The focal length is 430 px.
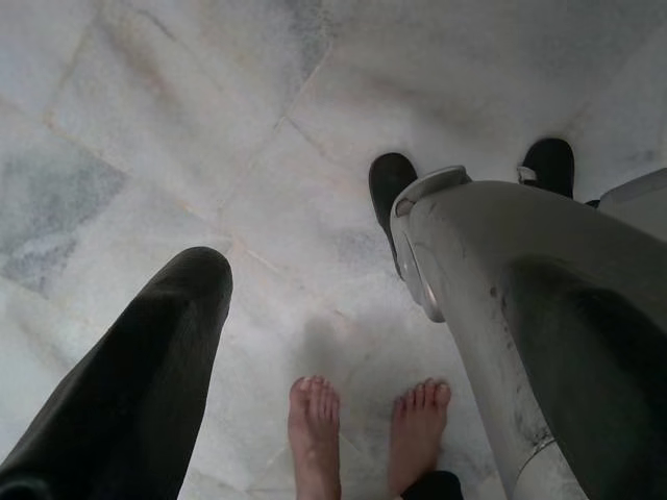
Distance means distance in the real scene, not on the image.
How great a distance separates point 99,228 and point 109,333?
63.7 cm

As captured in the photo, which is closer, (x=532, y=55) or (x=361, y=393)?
(x=532, y=55)

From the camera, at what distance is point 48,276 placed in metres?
0.64

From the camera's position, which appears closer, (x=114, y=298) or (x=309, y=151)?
(x=309, y=151)

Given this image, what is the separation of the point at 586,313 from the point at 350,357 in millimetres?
606

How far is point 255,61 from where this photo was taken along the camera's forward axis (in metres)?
0.55

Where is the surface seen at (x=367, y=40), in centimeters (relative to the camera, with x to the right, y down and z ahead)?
(3.9, -27.0, 54.7)

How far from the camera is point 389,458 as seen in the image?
0.70 m

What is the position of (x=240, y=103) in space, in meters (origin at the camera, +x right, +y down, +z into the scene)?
(-0.129, -0.193, 0.565)

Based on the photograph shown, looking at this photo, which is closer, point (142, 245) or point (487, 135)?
point (487, 135)

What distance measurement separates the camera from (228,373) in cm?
67.0

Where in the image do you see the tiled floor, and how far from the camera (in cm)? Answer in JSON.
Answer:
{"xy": [188, 126], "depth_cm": 57.5}

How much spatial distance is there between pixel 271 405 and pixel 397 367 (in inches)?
8.33

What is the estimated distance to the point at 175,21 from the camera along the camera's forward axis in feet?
1.81

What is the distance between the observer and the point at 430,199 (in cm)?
26.6

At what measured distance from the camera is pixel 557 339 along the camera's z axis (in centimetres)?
7.8

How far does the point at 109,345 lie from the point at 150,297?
1.2cm

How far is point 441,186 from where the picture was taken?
0.31 metres
